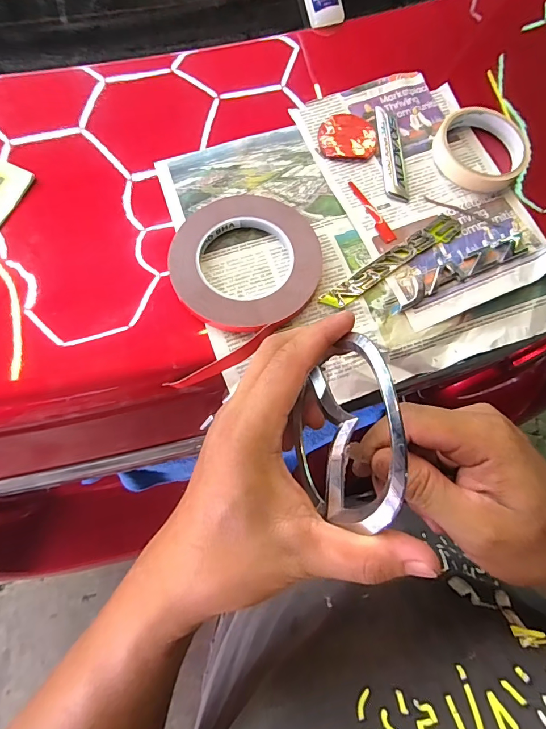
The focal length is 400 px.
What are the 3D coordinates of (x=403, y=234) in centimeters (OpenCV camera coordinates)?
(11.9, -12.0, 35.3)

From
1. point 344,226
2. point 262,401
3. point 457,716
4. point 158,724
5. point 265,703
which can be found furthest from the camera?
point 344,226

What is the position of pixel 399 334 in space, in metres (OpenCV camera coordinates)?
(0.104, -0.027, 0.327)

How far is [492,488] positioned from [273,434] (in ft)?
0.384

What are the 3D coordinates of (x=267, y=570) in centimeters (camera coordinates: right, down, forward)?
(-0.2, 9.4, 20.0)

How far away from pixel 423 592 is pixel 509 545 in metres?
0.114

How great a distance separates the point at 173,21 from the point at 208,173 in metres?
0.200

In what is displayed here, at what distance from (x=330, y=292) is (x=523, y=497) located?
0.193 m

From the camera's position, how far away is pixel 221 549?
0.201 m

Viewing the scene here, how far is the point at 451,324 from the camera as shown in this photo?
331 millimetres

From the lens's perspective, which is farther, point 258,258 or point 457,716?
point 258,258

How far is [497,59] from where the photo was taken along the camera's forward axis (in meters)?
1.828

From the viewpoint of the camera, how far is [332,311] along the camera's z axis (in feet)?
1.086

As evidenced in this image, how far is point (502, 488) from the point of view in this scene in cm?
20.9

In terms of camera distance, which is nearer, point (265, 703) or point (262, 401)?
point (262, 401)

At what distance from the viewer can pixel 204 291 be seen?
322mm

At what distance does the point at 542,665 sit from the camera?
0.741 feet

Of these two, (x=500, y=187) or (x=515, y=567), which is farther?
(x=500, y=187)

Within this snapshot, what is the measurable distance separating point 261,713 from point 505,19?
7.975 ft

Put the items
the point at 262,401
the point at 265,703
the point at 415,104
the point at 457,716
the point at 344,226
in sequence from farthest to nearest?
the point at 415,104 → the point at 344,226 → the point at 265,703 → the point at 457,716 → the point at 262,401

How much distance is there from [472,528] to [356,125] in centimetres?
36.7

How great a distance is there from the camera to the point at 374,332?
12.82 inches

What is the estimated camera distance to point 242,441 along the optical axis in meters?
0.196
